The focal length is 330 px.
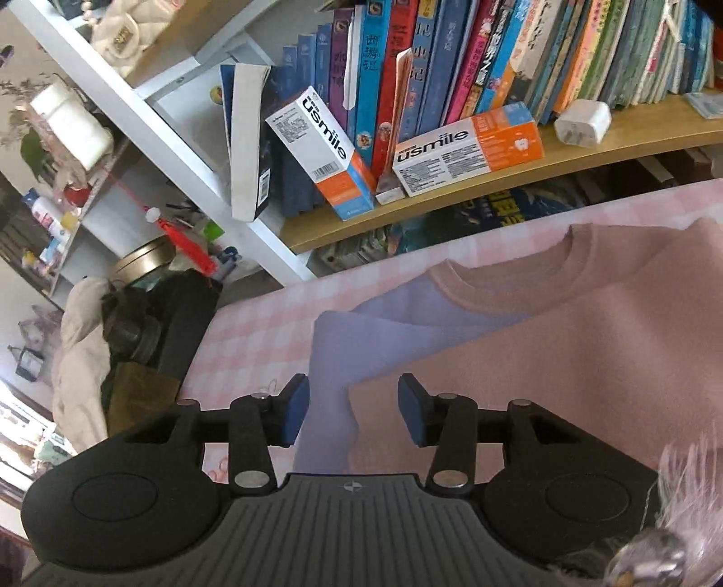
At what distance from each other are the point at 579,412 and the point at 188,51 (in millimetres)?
495

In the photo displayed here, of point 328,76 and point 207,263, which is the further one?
point 207,263

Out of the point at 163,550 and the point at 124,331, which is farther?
the point at 124,331

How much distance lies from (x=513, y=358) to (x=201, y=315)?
1.546ft

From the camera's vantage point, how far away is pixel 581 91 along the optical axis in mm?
223

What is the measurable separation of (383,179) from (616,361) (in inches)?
11.26

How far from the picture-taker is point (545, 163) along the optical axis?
247 mm

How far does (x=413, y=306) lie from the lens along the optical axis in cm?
27.2

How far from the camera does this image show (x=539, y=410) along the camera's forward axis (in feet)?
0.26

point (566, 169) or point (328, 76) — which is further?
point (328, 76)

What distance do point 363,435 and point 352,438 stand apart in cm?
1.1

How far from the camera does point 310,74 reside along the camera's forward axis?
0.29 m

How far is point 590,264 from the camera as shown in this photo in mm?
198

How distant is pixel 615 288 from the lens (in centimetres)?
17.6

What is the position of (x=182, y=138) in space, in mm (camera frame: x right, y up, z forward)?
(-187, 182, 314)

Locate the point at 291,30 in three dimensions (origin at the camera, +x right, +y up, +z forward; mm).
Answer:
(-89, 417, 392)

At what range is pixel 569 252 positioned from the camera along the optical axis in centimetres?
21.9

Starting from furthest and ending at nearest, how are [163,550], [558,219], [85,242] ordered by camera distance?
[85,242] → [558,219] → [163,550]

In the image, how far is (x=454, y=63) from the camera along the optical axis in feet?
0.81

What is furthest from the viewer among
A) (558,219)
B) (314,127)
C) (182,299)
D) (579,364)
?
(182,299)

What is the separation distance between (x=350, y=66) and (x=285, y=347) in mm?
303

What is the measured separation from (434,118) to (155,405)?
0.48m

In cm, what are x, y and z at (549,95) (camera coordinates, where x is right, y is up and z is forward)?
(19.7, 20.2, 24.4)
